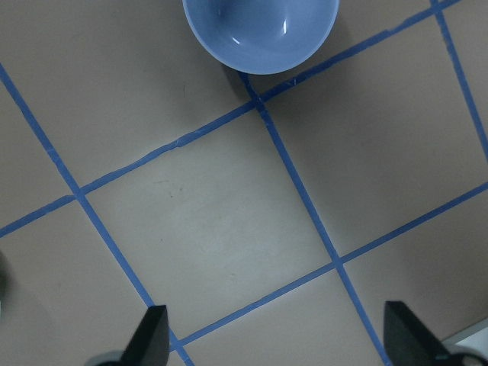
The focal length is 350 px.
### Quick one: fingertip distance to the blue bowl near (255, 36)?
32.4 centimetres

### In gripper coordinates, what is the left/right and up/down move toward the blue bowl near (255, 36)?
left 0.4 centimetres, up 19.5 centimetres

